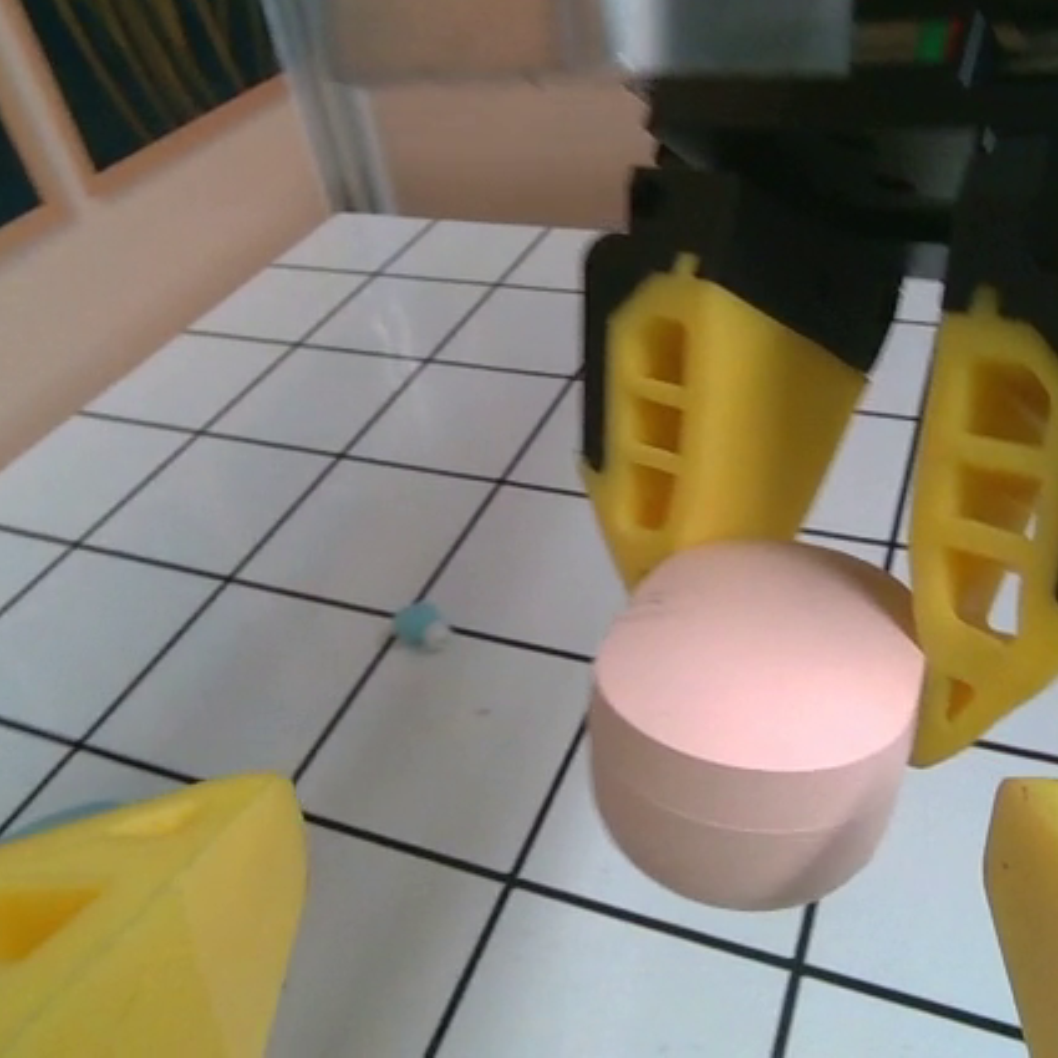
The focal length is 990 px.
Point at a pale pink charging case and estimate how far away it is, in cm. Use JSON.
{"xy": [760, 665], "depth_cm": 11.9}
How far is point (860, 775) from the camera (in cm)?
10.7
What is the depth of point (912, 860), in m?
0.33
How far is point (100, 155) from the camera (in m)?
0.63
